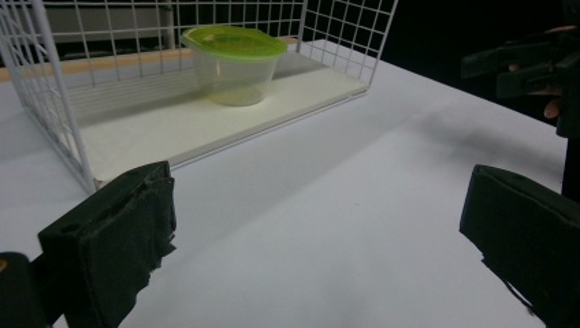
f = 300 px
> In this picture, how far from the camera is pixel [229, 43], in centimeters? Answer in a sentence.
In this image, the depth of pixel [229, 43] is roughly 33.4 cm.
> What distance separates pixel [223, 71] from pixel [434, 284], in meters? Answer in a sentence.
The Euclidean distance from pixel [223, 71] to pixel [434, 284] measures 0.258 m.
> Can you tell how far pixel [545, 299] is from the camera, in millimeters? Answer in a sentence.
The distance from the camera to pixel [545, 299] is 67 mm.
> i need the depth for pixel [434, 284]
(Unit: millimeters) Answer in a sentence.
From the lens, pixel [434, 284] is about 201 mm away.
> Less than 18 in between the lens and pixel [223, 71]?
Yes.
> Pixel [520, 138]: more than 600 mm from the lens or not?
No.
